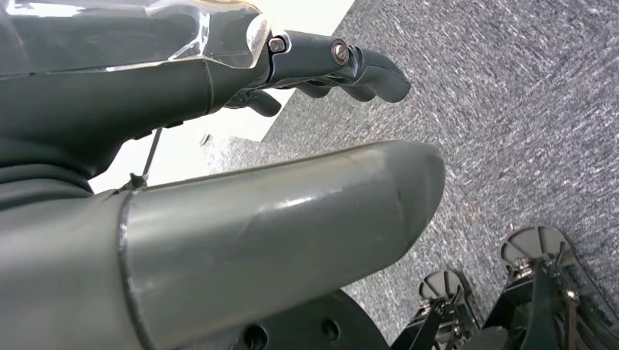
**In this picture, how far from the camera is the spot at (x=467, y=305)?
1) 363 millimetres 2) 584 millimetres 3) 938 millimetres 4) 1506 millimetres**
2) 584 millimetres

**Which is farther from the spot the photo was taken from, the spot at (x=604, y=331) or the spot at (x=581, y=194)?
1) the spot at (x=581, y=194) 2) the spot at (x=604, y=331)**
1) the spot at (x=581, y=194)

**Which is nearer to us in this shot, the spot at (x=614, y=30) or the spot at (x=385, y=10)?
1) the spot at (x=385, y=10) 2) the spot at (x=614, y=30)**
2) the spot at (x=614, y=30)

